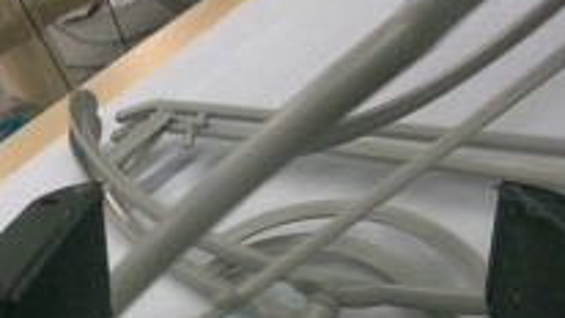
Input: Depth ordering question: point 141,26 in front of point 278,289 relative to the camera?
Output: No.
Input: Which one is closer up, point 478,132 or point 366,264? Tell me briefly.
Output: In the comparison between point 478,132 and point 366,264, the closer to the camera is point 366,264.
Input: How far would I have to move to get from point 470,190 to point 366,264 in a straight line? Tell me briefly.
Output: distance from point 470,190 to point 366,264 is roughly 2.6 in
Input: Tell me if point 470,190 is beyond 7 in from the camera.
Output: Yes.
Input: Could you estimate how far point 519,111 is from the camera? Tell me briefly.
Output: Point 519,111 lies at roughly 12.6 in from the camera.
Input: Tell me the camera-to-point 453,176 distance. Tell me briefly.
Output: From where the picture was taken, point 453,176 is about 11.7 in away.
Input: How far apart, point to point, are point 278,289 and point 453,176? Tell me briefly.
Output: Straight-line distance, point 278,289 to point 453,176: 4.1 in.
